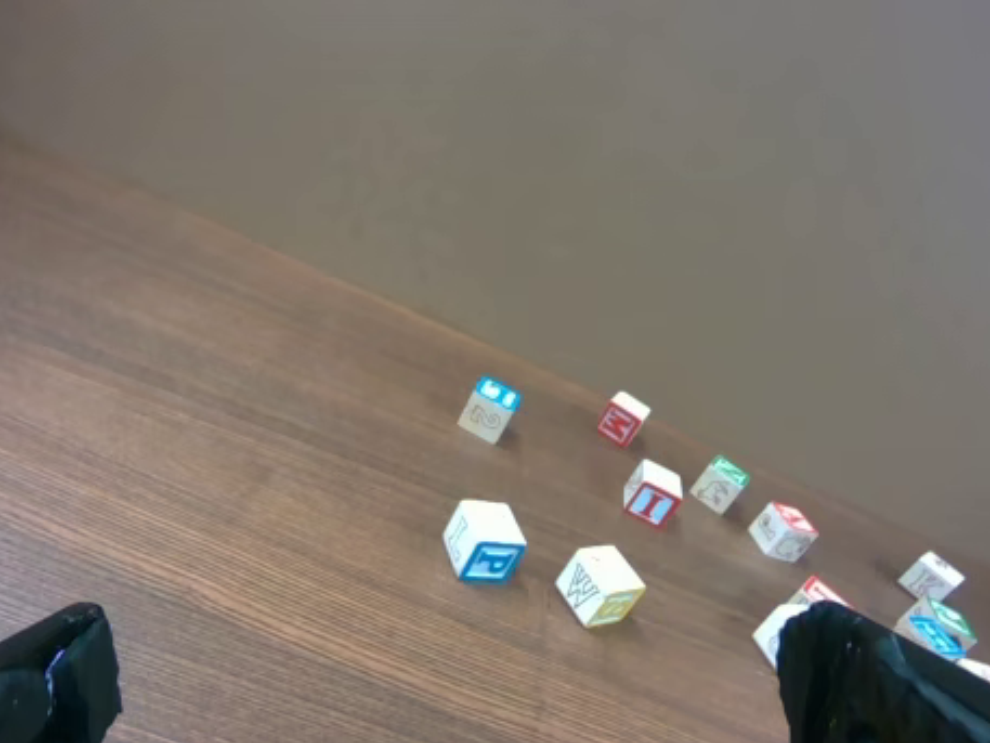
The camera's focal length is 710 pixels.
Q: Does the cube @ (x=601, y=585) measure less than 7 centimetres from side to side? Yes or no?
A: yes
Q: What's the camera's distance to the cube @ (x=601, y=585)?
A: about 36.6 centimetres
